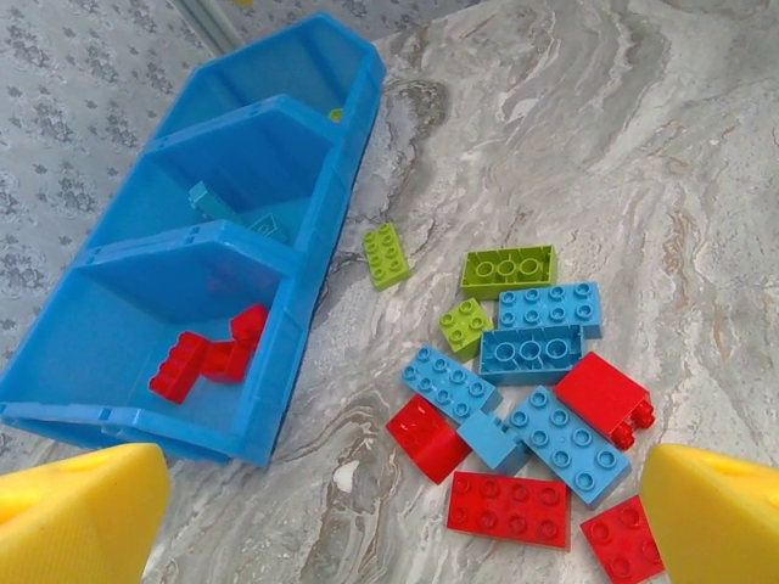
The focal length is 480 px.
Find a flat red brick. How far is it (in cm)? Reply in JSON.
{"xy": [506, 507], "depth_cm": 25.7}
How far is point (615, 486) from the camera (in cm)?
25.1
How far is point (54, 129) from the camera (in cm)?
57.7
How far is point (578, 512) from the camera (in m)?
0.26
